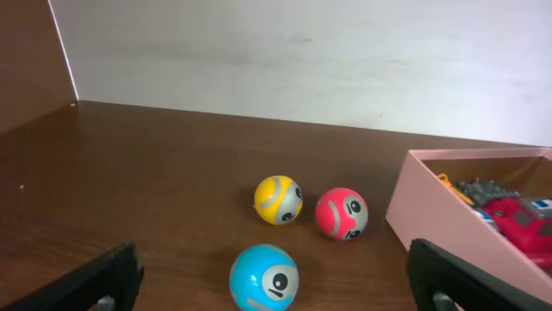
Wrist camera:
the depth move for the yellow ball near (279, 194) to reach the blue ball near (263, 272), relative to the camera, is closer
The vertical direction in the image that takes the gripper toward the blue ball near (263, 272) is down.
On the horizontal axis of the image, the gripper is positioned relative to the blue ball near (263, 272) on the right.
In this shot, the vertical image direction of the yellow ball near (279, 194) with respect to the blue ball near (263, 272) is up.
